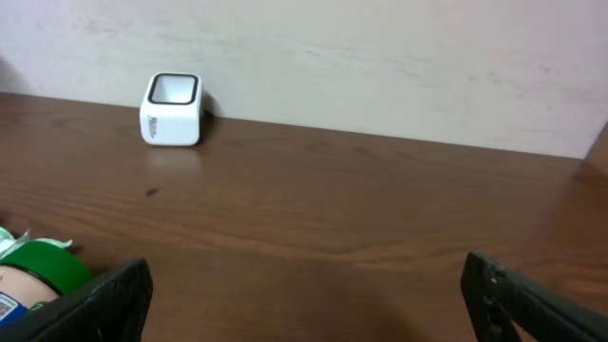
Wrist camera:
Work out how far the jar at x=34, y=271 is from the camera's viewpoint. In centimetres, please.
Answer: I'd estimate 20.3 cm.
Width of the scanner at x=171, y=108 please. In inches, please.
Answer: Looks like 3.3 in.
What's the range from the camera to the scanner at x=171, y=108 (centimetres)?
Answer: Maybe 45.8 cm.
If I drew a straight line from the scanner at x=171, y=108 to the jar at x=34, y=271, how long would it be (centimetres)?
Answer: The distance is about 30.0 cm.
